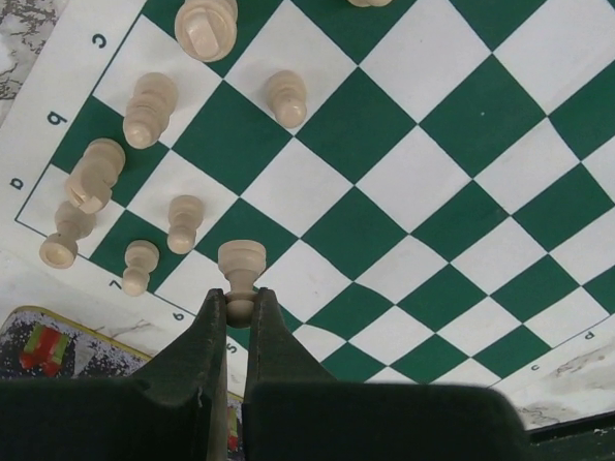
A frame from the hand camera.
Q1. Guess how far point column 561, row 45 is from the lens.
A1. 7.2 in.

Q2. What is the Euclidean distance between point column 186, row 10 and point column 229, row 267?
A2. 3.0 in.

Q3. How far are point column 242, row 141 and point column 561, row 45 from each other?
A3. 5.1 in.

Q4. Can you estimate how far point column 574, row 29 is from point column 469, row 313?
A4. 5.9 in.

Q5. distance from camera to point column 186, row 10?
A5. 4.6 in.

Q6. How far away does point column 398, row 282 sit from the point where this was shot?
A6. 9.5 in.

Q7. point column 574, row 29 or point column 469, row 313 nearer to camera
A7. Point column 574, row 29.

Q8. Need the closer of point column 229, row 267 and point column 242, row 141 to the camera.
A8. Point column 229, row 267.

